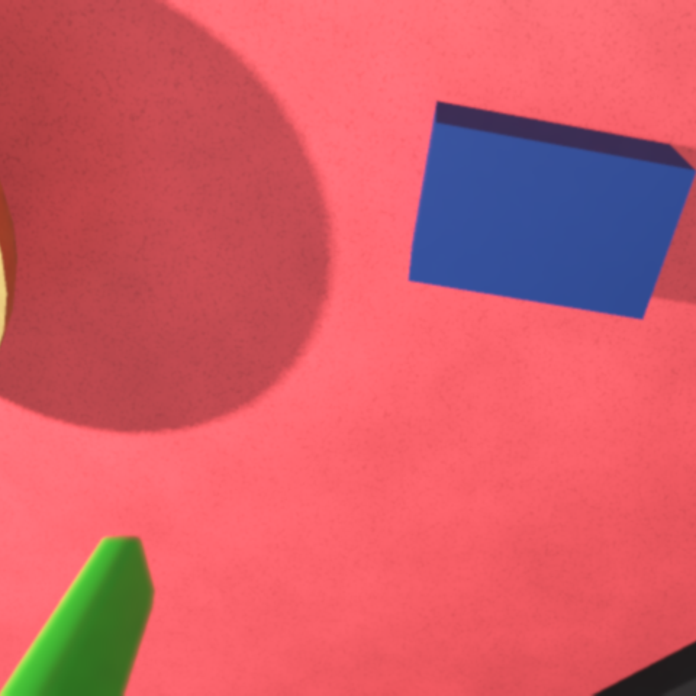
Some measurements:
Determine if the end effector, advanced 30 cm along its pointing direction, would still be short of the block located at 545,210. No
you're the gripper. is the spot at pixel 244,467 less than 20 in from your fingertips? Yes
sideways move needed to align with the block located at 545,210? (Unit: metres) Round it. Probably 0.03 m to the right.
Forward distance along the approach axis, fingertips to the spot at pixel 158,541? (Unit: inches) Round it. About 8 in along the axis.
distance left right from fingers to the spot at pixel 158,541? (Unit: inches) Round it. 6 in to the left.
